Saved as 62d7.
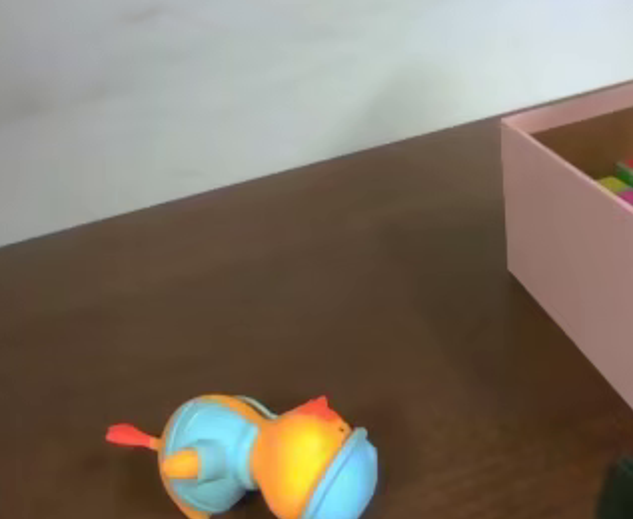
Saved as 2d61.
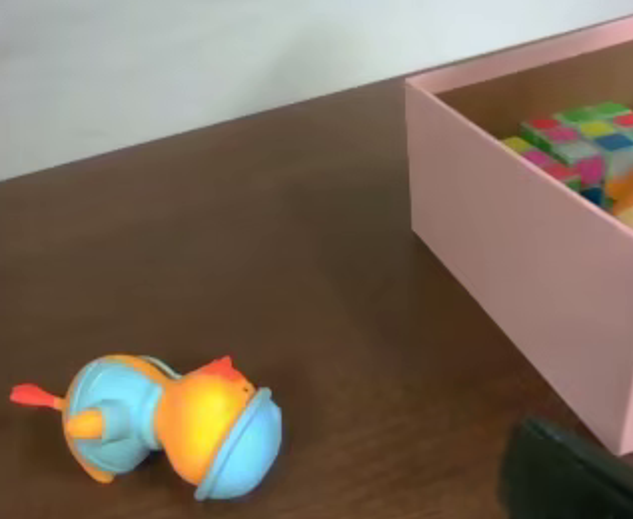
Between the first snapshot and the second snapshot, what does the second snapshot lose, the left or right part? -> left
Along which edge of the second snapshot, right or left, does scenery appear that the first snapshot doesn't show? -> right
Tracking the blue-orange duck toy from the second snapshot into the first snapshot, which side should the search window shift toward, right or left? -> right
